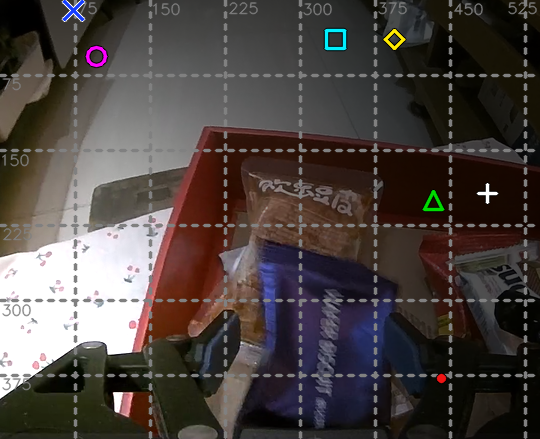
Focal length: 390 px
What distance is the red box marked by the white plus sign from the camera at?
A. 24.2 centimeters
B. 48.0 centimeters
A.
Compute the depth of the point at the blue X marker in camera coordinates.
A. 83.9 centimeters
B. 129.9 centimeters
A.
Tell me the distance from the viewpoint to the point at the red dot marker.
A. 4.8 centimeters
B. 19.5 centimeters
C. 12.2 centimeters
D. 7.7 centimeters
D.
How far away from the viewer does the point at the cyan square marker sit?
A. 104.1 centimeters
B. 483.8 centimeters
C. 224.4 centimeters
A.
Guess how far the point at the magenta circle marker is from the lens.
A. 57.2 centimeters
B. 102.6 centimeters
B.
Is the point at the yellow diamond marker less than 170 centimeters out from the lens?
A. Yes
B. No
A.
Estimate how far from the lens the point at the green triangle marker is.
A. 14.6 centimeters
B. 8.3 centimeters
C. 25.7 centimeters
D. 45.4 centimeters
C.
